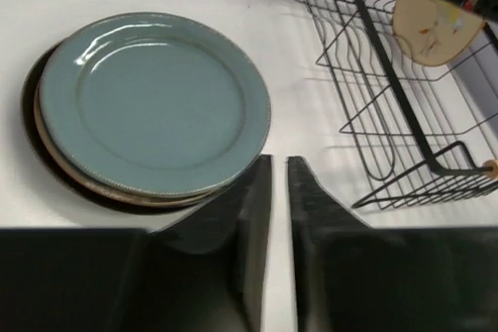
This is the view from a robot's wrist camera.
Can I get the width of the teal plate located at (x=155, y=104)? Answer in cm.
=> ~21.6 centimeters
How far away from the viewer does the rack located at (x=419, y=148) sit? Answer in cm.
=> ~41.0 centimeters
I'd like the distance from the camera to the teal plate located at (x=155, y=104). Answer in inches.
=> ~16.2 inches
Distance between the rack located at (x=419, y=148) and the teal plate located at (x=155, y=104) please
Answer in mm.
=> ~279 millimeters
